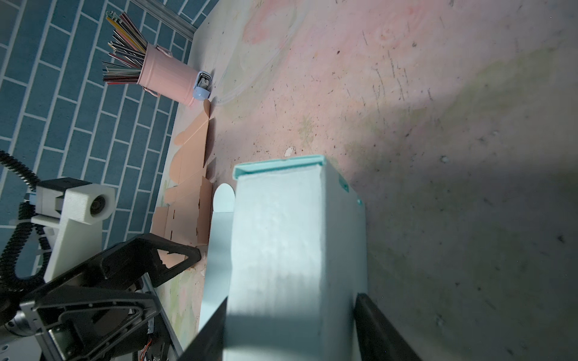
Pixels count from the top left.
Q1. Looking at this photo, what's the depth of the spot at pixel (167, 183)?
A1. About 581 millimeters from the camera.

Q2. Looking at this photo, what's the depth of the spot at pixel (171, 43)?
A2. About 683 millimeters from the camera.

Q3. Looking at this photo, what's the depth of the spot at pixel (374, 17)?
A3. About 182 millimeters from the camera.

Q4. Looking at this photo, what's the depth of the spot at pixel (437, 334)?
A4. About 115 millimeters from the camera.

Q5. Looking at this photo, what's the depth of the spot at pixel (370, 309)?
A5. About 82 millimeters from the camera.

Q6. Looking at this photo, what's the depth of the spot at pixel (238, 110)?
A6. About 341 millimeters from the camera.

